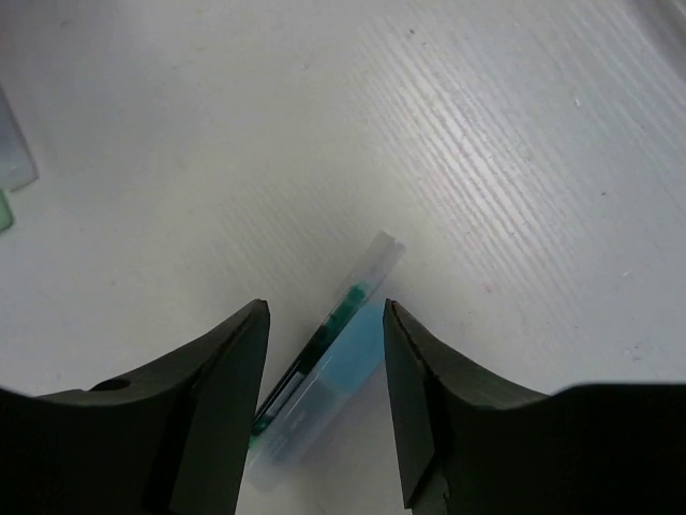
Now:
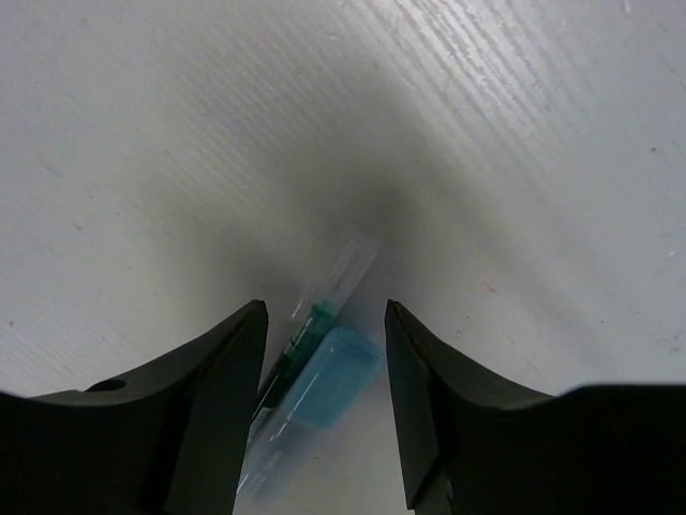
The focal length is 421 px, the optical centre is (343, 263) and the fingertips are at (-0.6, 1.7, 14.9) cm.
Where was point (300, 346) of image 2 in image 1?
[337, 317]
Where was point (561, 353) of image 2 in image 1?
[544, 352]
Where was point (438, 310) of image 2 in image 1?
[446, 305]
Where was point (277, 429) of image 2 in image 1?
[305, 389]
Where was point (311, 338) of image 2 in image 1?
[347, 311]
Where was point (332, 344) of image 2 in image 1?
[363, 318]
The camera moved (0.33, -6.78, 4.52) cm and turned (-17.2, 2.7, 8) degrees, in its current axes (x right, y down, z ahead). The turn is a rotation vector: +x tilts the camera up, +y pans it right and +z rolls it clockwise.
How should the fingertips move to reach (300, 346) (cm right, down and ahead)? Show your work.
In image 1: (337, 317)
Lens distortion: small
With the camera's turn undone = (337, 317) rotated by (17.2, -2.7, -8) degrees = (316, 192)
Shift in y = 192 - 346 = -154 px
Pixels from centre = 192 - 263 = -71 px
Depth = (focal length · move down - pixels from centre · move ahead) / shift = (421 · (-6.78) - (-71) · 4.52) / (-154) = (-2854.38 - (-320.92)) / (-154) = -2533.46 / (-154) = 16.5 cm
Right of the camera = (x - centre x) · depth / focal length = (300 - 343) · 16.5 / 421 = -1.7 cm
Down from the camera = (y - centre y) · depth / focal length = (346 - 263) · 16.5 / 421 = 3.3 cm
Offset = (right, down, depth) - fingertips = (-1.7, 3.3, 16.5) - (-0.6, 1.7, 14.9) = (-1.1, 1.6, 1.6) cm
Between the fingers? no
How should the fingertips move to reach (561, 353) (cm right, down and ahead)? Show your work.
In image 1: (544, 352)
Lens distortion: small
With the camera's turn undone = (544, 352) rotated by (17.2, -2.7, -8) degrees = (520, 197)
Shift in y = 197 - 353 = -156 px
Pixels from centre = 197 - 263 = -66 px
Depth = (focal length · move down - pixels from centre · move ahead) / shift = (421 · (-6.78) - (-66) · 4.52) / (-156) = (-2854.38 - (-298.32)) / (-156) = -2556.06 / (-156) = 16.4 cm
Right of the camera = (x - centre x) · depth / focal length = (561 - 343) · 16.4 / 421 = 8.5 cm
Down from the camera = (y - centre y) · depth / focal length = (353 - 263) · 16.4 / 421 = 3.5 cm
Offset = (right, down, depth) - fingertips = (8.5, 3.5, 16.4) - (-0.6, 1.7, 14.9) = (9.1, 1.8, 1.5) cm
Between the fingers? no
